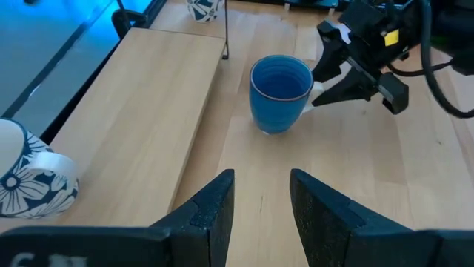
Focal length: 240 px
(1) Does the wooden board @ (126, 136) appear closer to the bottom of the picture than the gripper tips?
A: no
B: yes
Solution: A
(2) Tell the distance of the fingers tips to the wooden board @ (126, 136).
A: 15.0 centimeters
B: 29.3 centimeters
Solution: B
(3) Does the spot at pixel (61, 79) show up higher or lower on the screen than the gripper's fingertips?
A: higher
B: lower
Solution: A
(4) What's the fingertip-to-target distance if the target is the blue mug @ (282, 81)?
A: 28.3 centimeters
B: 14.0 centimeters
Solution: A
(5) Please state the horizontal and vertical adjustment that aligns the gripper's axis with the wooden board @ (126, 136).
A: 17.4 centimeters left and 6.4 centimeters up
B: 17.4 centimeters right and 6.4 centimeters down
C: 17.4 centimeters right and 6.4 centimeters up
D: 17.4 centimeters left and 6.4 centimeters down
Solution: D
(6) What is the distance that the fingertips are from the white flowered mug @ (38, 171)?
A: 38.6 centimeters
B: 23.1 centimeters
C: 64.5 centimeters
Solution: B
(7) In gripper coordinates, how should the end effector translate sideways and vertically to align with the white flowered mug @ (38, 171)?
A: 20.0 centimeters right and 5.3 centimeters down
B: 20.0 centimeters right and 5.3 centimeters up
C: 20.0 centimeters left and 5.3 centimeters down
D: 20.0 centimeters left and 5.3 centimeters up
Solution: C
